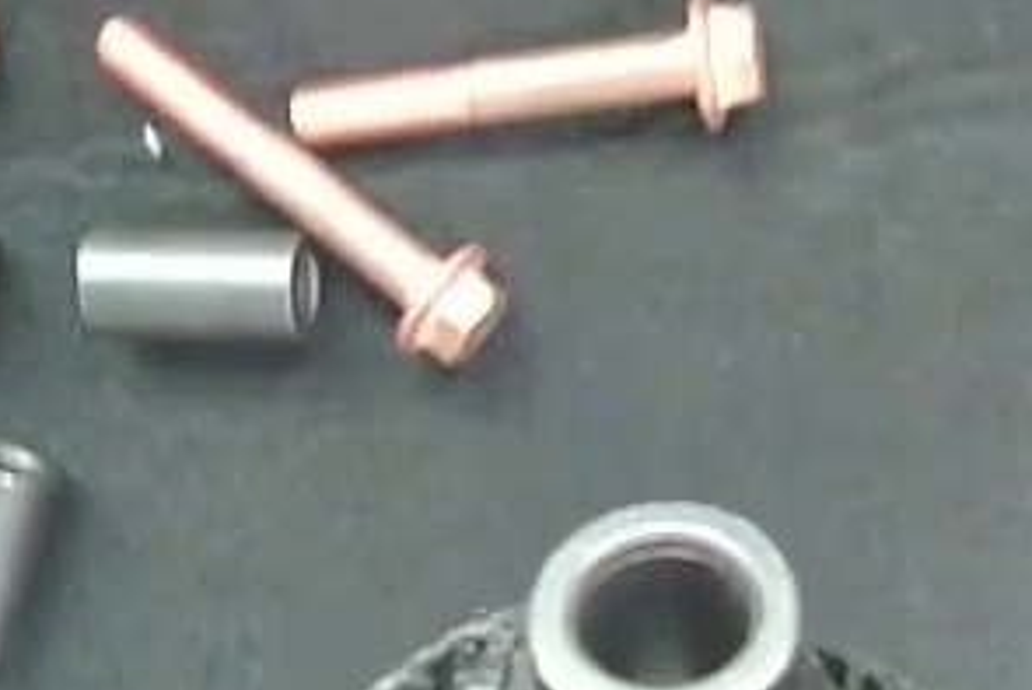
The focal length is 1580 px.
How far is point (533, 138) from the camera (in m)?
0.264
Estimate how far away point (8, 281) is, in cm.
27.4
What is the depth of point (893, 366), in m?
0.264
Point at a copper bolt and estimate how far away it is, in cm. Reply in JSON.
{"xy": [449, 302], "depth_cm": 25.4}
